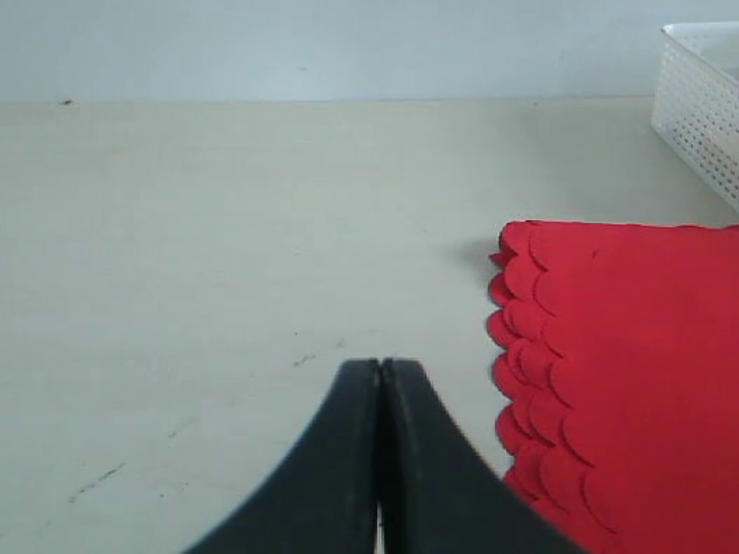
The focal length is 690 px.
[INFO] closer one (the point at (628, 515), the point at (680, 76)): The point at (628, 515).
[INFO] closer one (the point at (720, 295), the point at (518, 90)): The point at (720, 295).
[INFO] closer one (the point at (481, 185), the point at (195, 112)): The point at (481, 185).
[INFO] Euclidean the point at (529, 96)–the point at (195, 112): 334 mm.
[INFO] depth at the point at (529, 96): 693 mm.
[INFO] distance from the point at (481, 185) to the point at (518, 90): 185 mm.
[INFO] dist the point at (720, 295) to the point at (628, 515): 182 mm.
